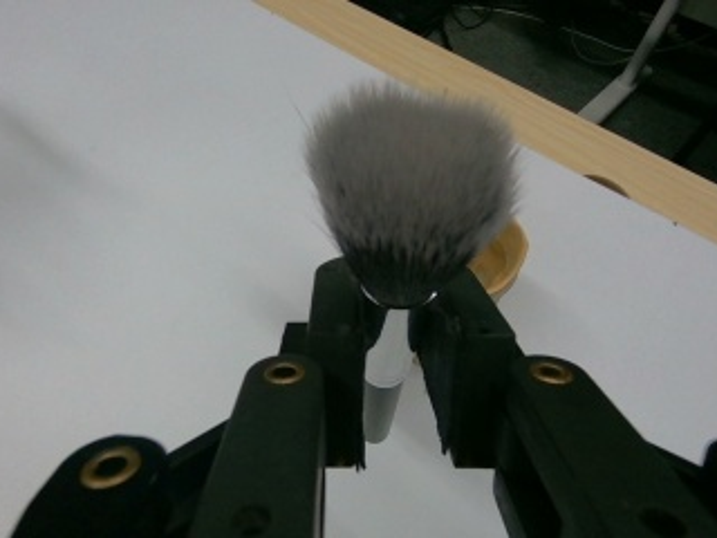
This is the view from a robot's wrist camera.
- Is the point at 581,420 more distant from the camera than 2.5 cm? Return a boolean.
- True
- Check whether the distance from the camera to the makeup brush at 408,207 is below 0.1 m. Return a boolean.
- True
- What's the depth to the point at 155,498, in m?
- Looks like 0.057 m.
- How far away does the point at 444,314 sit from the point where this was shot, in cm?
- Its depth is about 8.2 cm.
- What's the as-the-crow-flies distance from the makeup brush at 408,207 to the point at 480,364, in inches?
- Best guess: 1.1 in.
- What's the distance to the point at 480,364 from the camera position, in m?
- Approximately 0.076 m.
